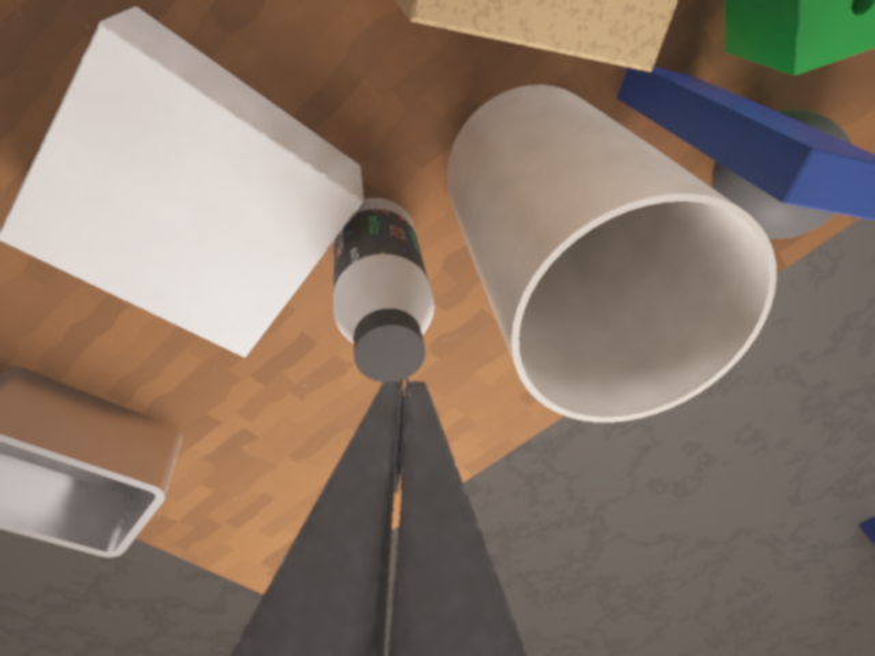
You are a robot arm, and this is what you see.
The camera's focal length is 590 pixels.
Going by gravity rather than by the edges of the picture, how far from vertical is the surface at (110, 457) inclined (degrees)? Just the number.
0
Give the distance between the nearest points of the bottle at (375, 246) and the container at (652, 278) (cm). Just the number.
2.3
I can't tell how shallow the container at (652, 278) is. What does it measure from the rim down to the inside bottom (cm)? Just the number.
14.5
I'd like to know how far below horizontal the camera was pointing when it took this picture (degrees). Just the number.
54
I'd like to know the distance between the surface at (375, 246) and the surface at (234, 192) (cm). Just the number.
6.6
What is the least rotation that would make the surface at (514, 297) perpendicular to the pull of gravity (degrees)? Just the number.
88
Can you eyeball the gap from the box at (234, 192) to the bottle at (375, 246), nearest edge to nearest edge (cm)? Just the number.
0.7
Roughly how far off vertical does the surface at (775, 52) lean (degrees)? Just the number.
0
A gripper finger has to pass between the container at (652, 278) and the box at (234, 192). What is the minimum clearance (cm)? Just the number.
4.6
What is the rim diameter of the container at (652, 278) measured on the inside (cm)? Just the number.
9.0
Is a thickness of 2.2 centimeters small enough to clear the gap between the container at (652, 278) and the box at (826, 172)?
Nope
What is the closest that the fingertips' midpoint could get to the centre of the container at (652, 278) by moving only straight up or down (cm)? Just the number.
8.7
